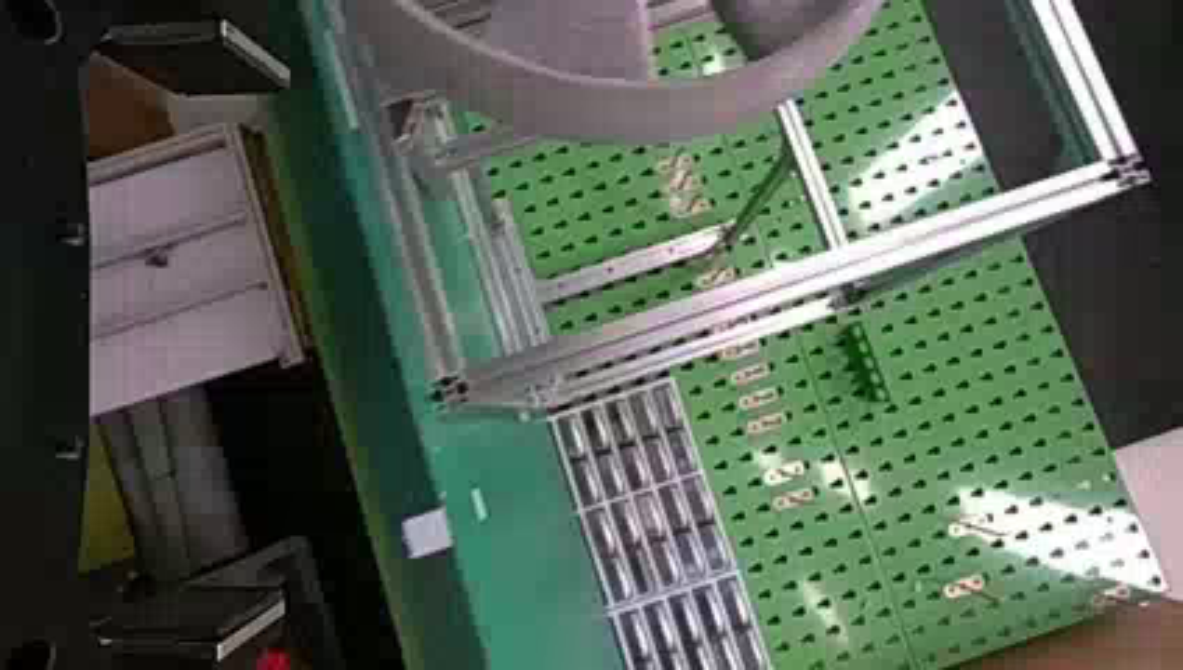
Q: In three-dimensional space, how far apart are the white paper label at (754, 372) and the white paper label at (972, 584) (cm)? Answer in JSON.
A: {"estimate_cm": 57.0}
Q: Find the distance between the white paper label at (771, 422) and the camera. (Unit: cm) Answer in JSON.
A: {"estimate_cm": 116.6}
